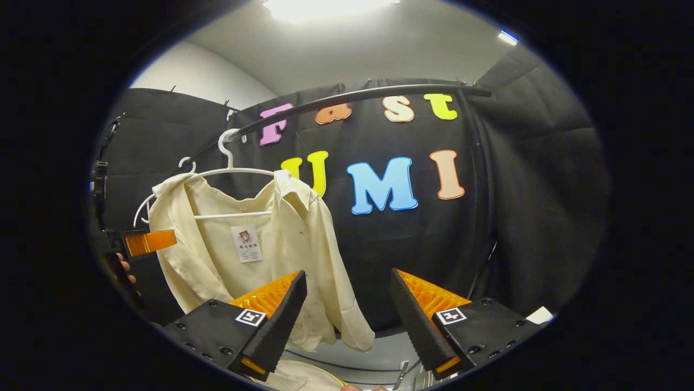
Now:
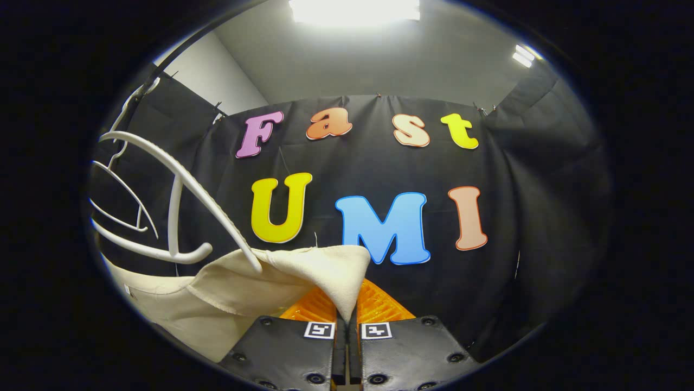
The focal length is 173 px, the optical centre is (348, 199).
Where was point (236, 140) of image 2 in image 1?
[256, 131]
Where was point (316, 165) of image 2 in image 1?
[328, 144]
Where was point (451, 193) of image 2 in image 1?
[432, 156]
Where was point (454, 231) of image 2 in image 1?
[436, 184]
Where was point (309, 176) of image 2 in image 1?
[325, 152]
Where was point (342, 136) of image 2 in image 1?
[345, 119]
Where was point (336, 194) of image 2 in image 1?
[346, 163]
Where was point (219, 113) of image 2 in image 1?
[230, 109]
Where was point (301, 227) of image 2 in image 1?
[325, 188]
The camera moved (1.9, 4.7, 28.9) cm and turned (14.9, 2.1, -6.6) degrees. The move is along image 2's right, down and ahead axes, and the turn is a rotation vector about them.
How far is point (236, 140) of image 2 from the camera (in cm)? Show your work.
Same point in image 1: (256, 131)
Lens distortion: too large to triangulate
Depth ≈ 83.7 cm
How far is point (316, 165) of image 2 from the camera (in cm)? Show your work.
Same point in image 1: (328, 144)
Lens distortion: too large to triangulate
Depth ≈ 74.3 cm
